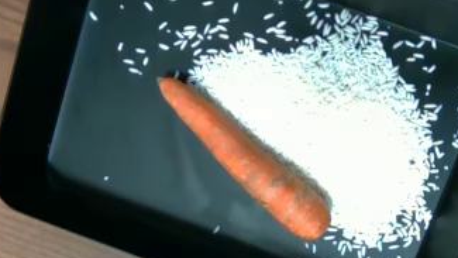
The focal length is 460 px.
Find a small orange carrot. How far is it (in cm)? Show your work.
Location: (245, 173)
Opposite edges: (164, 78), (324, 231)
Apparent size = √((324 − 164)² + (231 − 78)²) = 221 px
Actual size ≈ 13.4 cm
Distance = focal length × actual size ÷ apparent size = 460 × 13.4 ÷ 221 = 27.9 cm
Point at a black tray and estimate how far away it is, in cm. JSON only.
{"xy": [48, 113], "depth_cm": 29.1}
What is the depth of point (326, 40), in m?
0.28
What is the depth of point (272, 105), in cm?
28.3
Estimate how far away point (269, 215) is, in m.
0.29
